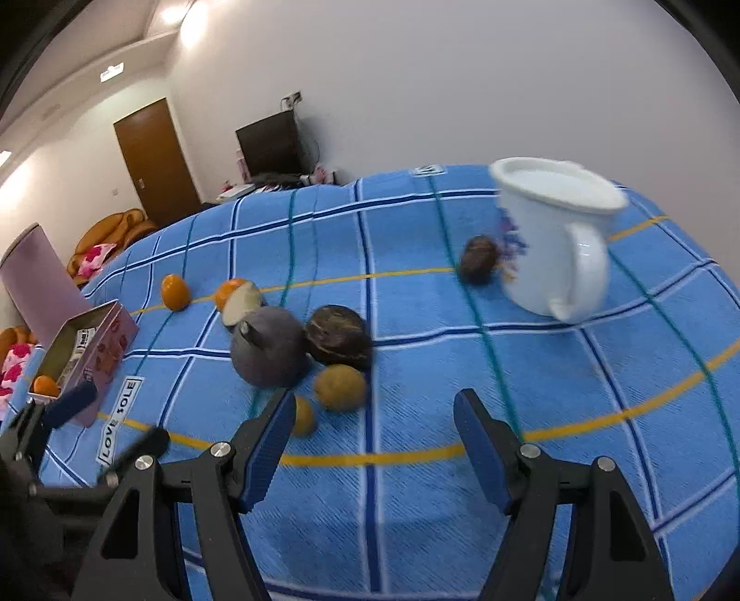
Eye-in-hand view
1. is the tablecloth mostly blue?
yes, mostly blue
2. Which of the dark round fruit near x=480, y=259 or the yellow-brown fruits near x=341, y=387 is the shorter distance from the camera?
yellow-brown fruits
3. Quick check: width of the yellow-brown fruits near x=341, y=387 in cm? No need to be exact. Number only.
3
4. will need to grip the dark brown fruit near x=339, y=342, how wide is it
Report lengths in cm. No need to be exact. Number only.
4
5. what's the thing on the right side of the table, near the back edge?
a white mug with a floral design
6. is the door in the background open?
No, the door looks closed.
